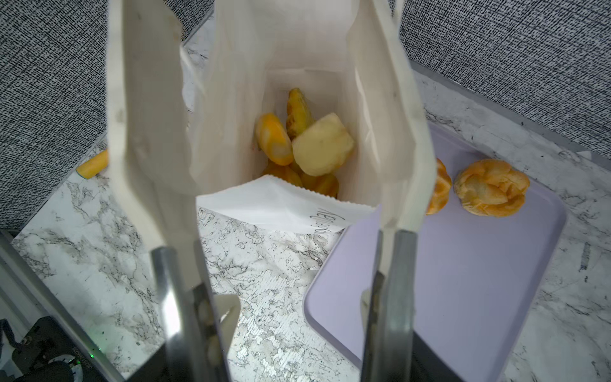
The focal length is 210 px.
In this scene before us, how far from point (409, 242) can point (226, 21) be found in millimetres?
202

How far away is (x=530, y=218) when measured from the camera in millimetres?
340

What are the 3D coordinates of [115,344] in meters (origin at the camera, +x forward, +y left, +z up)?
(0.346, 0.293, -0.245)

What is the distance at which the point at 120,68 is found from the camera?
57mm

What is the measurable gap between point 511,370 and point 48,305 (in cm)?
72.7

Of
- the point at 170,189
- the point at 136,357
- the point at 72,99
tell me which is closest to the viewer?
the point at 170,189

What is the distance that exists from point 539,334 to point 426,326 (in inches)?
6.20

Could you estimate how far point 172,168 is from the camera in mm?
66

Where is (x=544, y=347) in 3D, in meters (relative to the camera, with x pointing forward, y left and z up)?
(0.303, -0.352, -0.217)

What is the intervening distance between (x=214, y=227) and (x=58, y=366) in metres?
0.29

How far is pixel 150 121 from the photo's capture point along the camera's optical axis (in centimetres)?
6.2

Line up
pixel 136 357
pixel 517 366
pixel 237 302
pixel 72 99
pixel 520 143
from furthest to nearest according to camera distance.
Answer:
pixel 72 99 > pixel 520 143 > pixel 136 357 > pixel 517 366 > pixel 237 302

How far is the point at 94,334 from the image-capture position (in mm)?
352

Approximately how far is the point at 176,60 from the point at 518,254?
1.583 feet

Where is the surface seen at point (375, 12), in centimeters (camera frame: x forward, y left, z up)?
(7.5, -2.8, 5.6)

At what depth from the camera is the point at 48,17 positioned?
1.143ft

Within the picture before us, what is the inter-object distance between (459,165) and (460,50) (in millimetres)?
199

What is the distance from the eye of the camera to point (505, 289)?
1.046 feet

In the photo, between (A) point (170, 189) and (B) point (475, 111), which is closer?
(A) point (170, 189)

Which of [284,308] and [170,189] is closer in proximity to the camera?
[170,189]

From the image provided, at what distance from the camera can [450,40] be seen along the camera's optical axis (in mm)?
386

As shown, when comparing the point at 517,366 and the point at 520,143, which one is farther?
the point at 520,143

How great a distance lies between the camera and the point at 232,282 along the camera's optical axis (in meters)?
0.35
